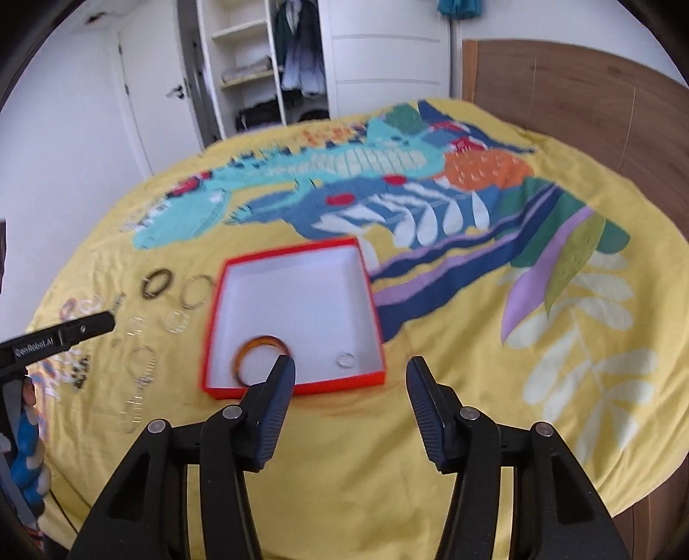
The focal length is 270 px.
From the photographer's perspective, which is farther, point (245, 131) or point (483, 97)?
point (245, 131)

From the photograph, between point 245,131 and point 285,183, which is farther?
point 245,131

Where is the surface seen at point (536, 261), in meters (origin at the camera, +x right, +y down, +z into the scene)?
(0.282, -0.049, 0.331)

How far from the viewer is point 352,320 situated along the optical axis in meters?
0.33

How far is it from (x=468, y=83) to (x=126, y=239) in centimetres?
160.8

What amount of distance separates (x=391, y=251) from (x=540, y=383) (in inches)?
10.98

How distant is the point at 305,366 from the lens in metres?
0.29

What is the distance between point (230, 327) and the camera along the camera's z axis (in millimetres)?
336

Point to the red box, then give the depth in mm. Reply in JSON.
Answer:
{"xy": [330, 384], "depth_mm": 251}

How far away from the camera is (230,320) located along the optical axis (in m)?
0.34

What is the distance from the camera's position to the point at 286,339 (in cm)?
31.7

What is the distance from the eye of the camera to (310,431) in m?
0.23

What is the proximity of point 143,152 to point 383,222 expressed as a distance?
2529 millimetres

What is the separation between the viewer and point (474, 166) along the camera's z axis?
507 millimetres

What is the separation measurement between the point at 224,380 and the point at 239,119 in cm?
173.8

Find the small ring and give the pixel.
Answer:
(346, 360)

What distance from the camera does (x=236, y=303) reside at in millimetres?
364

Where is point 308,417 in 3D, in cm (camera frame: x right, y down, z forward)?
(-4.2, 12.4, 24.6)

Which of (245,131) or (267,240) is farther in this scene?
(245,131)
